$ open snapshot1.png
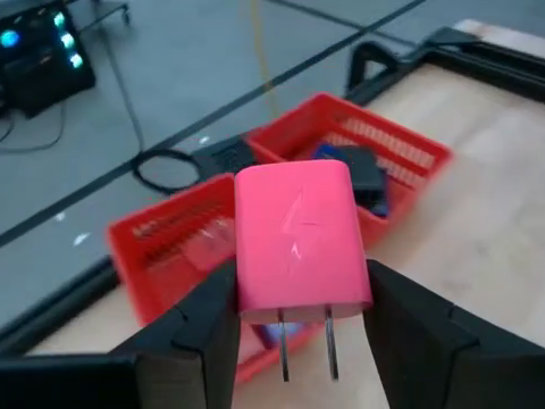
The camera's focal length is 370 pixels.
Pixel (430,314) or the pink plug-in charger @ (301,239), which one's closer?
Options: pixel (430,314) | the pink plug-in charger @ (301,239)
pixel (430,314)
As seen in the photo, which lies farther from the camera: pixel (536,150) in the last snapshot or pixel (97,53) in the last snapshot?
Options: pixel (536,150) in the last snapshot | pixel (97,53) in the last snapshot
pixel (97,53) in the last snapshot
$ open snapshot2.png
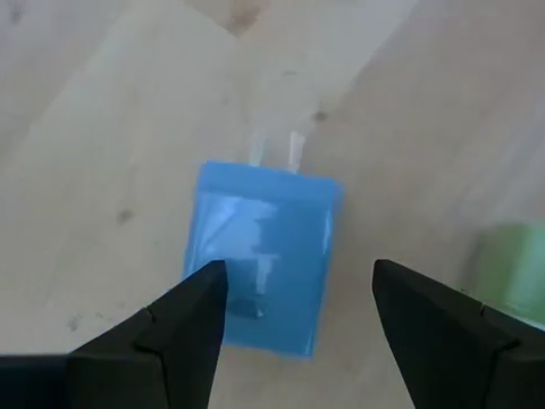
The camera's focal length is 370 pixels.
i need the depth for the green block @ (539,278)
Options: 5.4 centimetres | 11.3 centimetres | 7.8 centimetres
11.3 centimetres
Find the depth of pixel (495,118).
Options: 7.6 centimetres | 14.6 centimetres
14.6 centimetres
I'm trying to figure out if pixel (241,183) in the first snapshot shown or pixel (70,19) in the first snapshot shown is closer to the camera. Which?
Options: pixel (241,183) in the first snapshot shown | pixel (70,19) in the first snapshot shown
pixel (241,183) in the first snapshot shown
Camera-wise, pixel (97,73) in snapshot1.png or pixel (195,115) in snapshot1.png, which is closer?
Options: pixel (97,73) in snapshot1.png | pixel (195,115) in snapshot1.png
pixel (195,115) in snapshot1.png
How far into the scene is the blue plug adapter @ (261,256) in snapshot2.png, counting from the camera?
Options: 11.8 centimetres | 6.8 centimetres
11.8 centimetres
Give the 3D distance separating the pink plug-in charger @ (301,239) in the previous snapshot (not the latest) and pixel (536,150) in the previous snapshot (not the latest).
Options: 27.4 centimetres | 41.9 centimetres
41.9 centimetres
